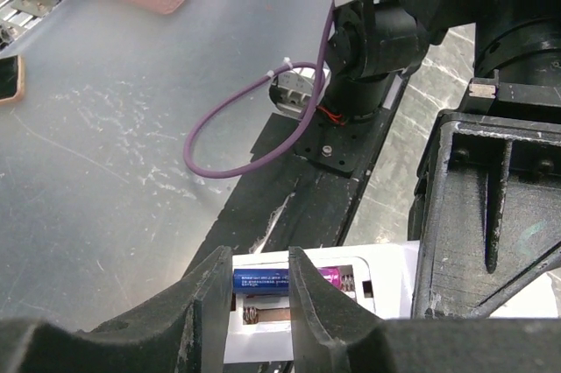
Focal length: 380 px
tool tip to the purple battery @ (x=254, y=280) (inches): 0.4
